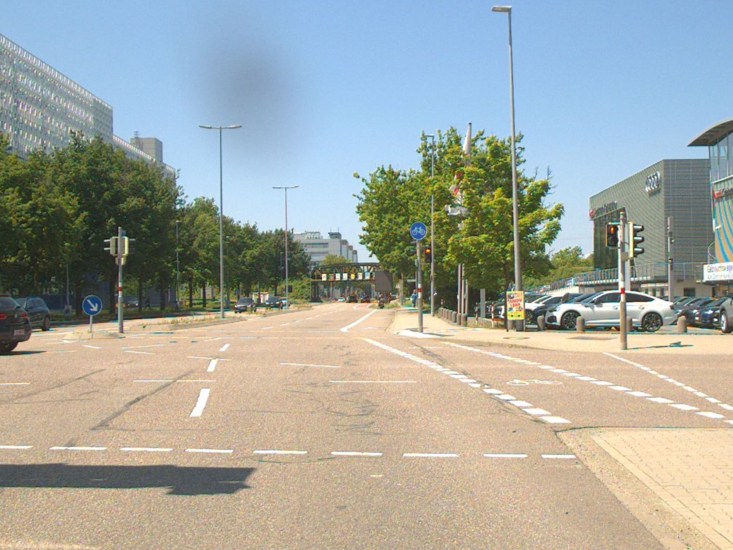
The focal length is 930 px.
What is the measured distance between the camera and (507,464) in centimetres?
789

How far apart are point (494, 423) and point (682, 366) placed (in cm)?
804

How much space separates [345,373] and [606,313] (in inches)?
709

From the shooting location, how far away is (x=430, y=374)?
1594 cm

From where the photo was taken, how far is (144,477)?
288 inches

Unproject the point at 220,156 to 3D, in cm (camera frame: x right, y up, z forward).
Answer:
(-801, 620, 5151)

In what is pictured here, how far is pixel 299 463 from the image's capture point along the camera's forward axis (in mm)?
7910

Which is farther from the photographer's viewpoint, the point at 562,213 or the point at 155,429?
the point at 562,213

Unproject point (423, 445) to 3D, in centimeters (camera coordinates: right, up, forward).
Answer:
(55, -155, 882)

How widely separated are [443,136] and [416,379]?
52408mm

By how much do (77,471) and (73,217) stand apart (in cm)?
7387

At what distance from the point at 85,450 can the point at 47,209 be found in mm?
61808

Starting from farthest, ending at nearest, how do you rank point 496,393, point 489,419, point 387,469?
1. point 496,393
2. point 489,419
3. point 387,469

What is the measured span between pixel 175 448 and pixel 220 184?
43581 mm

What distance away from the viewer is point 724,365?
1704 cm

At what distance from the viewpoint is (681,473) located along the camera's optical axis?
7.46 metres

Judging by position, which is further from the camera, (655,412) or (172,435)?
(655,412)

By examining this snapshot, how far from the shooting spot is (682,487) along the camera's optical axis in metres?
6.89

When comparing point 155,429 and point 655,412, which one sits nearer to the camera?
point 155,429

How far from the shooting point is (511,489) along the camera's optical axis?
689cm

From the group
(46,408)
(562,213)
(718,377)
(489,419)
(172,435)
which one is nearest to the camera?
(172,435)

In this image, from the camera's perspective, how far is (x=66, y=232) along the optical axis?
69.8 metres

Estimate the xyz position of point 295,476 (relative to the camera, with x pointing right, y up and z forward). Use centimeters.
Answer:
(-56, -153, 742)
